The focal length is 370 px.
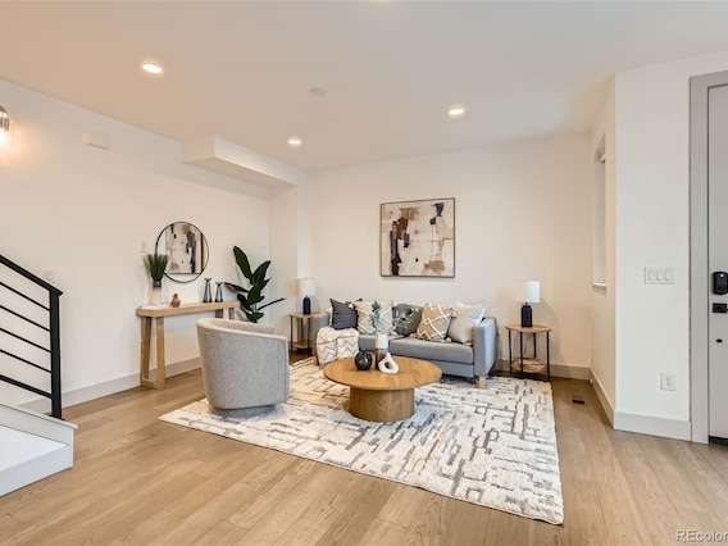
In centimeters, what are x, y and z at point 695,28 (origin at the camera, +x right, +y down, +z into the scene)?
(212, -157, 248)

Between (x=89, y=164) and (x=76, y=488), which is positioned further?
(x=89, y=164)

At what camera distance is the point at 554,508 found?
6.47 ft

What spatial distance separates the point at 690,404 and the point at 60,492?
4.18 meters

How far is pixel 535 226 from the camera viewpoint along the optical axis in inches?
182

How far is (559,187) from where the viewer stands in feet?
14.7

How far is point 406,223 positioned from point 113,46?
12.1 feet

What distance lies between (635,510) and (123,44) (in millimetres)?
4155

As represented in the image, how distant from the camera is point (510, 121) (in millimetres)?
3954

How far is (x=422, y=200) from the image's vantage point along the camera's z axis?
5.15 metres

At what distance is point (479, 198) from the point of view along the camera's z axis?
192 inches

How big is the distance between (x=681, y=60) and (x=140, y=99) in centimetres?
438

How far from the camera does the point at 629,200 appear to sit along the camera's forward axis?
2.98m

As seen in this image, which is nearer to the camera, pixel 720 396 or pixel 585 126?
pixel 720 396

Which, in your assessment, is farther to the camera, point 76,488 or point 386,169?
point 386,169

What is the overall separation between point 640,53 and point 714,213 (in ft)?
4.12

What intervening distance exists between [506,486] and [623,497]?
23.9 inches

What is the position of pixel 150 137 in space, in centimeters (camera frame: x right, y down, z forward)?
(-240, -152, 407)

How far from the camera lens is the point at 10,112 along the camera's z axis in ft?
9.78

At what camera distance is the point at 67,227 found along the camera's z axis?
11.0 ft

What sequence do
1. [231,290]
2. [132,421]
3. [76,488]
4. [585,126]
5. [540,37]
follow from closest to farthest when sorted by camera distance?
1. [76,488]
2. [540,37]
3. [132,421]
4. [585,126]
5. [231,290]

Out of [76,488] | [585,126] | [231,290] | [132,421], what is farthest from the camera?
[231,290]

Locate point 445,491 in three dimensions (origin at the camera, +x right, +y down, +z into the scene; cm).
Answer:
(45, 122, 210)
